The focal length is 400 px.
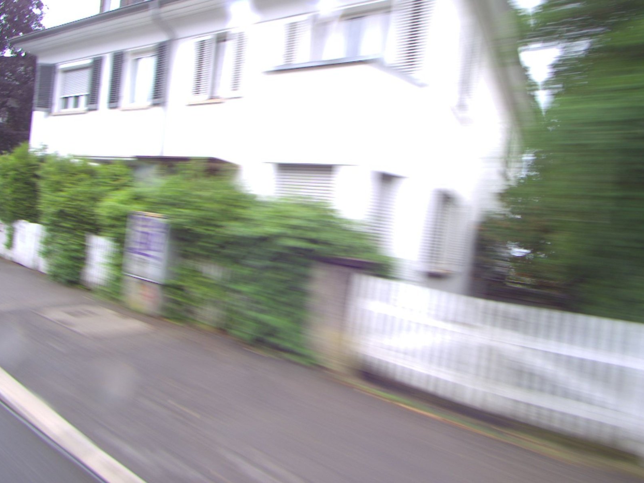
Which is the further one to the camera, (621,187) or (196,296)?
(196,296)

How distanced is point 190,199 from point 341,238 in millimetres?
2472

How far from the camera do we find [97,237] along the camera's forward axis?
7.66 metres

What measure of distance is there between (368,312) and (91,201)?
250 inches

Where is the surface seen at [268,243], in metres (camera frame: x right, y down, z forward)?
(-0.66, 0.02, 4.96)

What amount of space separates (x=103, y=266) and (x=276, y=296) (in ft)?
12.8

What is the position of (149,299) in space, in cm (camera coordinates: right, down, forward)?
(-250, 82, 589)

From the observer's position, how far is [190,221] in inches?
222

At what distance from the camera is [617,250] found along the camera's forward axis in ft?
11.7

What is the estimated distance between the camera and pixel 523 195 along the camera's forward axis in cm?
342

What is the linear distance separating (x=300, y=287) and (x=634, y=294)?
344 cm

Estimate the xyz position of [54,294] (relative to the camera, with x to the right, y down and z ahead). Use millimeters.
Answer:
(-4522, 869, 6944)

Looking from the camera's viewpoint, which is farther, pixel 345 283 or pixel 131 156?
pixel 131 156

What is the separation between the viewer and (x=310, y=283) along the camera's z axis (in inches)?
184

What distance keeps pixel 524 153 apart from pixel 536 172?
0.26 metres

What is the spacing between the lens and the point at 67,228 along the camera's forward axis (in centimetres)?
793

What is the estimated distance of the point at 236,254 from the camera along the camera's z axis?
17.1ft

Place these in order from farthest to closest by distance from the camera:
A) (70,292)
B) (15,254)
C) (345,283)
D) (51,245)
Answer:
1. (15,254)
2. (51,245)
3. (70,292)
4. (345,283)

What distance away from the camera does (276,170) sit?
24.0 feet

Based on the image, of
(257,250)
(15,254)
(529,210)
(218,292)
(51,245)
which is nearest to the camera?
(529,210)

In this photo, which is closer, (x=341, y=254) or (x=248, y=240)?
(x=341, y=254)

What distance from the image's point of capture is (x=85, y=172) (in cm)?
871

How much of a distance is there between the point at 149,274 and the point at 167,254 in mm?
372
